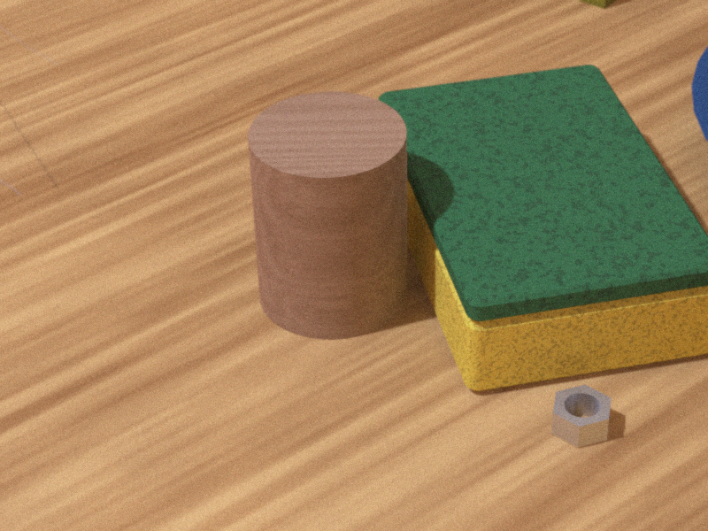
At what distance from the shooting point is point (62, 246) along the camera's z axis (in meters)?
0.463

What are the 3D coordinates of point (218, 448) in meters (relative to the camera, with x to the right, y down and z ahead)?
(-0.032, 0.042, 0.398)

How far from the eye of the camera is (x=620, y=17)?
0.556 metres

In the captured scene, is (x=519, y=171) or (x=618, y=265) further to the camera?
(x=519, y=171)

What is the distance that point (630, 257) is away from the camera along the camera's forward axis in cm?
40.6

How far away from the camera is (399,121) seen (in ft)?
1.370

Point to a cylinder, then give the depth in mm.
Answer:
(330, 213), 405 mm

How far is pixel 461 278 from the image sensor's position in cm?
40.1

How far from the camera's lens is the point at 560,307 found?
0.399m

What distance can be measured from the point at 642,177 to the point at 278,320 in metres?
0.099

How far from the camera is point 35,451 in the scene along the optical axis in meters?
0.399

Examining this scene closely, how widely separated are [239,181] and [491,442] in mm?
127

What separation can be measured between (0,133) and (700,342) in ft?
0.717

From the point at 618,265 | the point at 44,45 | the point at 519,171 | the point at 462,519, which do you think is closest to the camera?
the point at 462,519

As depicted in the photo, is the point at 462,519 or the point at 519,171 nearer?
the point at 462,519

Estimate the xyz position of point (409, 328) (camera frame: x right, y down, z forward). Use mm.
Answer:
(14, 16, 431)

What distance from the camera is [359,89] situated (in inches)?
20.62
